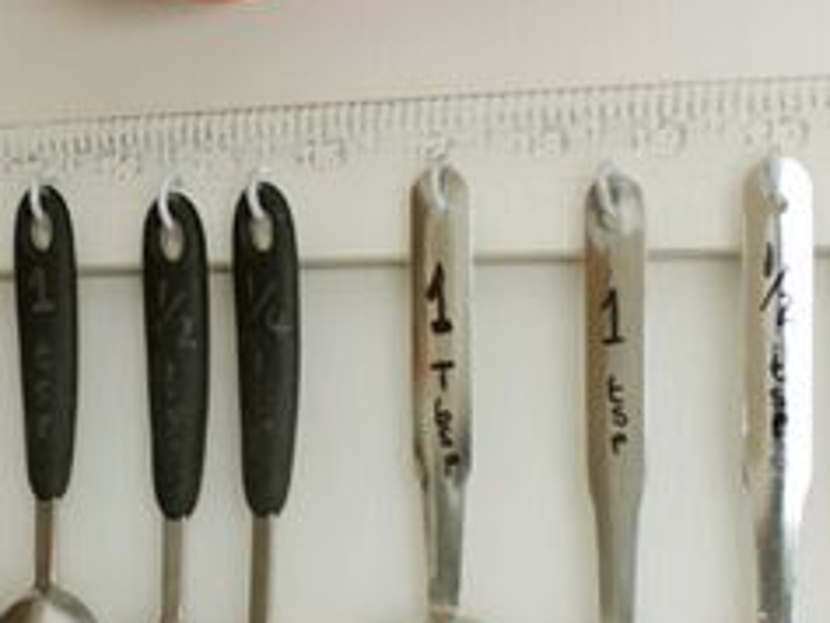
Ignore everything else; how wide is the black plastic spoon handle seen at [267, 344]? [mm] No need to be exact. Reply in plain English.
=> A grasp on the black plastic spoon handle seen at [267, 344] requires a jaw opening of about 15 mm.
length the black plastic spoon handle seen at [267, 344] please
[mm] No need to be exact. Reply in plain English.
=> The estimated length of the black plastic spoon handle seen at [267, 344] is 82 mm.
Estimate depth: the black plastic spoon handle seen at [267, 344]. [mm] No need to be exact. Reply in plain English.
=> Measured from the camera, the black plastic spoon handle seen at [267, 344] is 757 mm away.
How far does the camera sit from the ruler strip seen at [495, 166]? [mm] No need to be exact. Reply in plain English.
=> The ruler strip seen at [495, 166] sits 744 mm from the camera.
